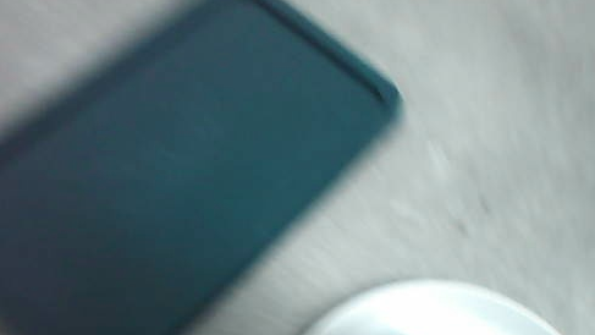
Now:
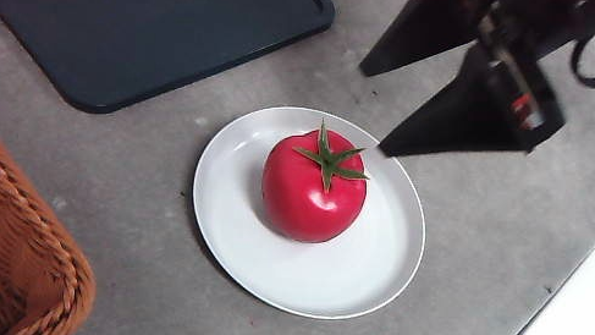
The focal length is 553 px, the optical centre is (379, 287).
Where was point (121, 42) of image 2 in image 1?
[122, 267]
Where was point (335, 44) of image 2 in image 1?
[410, 148]
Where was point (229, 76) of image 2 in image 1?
[277, 259]
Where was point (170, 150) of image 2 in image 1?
out of view
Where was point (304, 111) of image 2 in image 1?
[393, 290]
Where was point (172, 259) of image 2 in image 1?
out of view
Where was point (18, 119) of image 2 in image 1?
out of view
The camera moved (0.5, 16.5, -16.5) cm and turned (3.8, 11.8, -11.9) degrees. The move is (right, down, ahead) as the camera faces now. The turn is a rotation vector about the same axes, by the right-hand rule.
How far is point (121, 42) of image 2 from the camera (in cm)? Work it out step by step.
In image 1: (122, 267)
Lens distortion: small
With the camera's turn undone = (122, 267) rotated by (-3.8, -11.8, 11.9) degrees = (-24, 231)
Disparity in y = 231 - 42 = 189 px
Pixels from centre = 231 - 287 = -56 px
Depth = (focal length * move down - pixels from centre * move ahead) / disparity = (553 * 16.5 - (-56) * (-16.5)) / 189 = (9124.5 - 924) / 189 = 8200.5 / 189 = 43.4 cm
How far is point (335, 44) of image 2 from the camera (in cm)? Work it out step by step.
In image 1: (410, 148)
Lens distortion: small
With the camera's turn undone = (410, 148) rotated by (-3.8, -11.8, 11.9) degrees = (321, 183)
Disparity in y = 183 - 44 = 139 px
Pixels from centre = 183 - 287 = -104 px
Depth = (focal length * move down - pixels from centre * move ahead) / disparity = (553 * 16.5 - (-104) * (-16.5)) / 139 = (9124.5 - 1716) / 139 = 7408.5 / 139 = 53.3 cm
